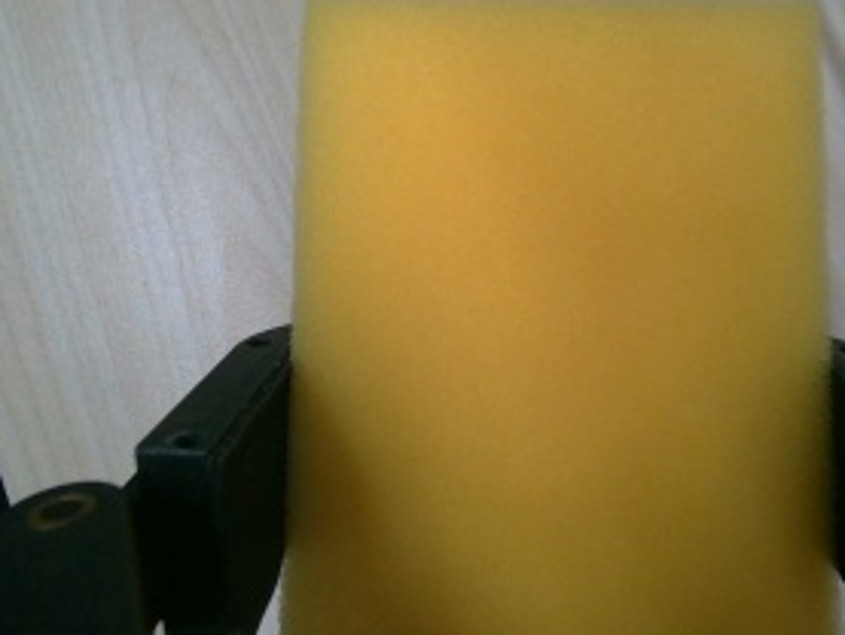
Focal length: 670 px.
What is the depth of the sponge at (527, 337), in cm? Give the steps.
Real span ≈ 6.5 cm
Edges: (294, 337), (825, 337)
Span in the image = 825 − 294 = 531 px
Distance from the camera = focal length × real span ÷ span in the image = 670 × 6.5 ÷ 531 = 8.2 cm
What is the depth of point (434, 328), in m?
0.079
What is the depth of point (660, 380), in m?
0.078
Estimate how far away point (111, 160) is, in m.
0.163
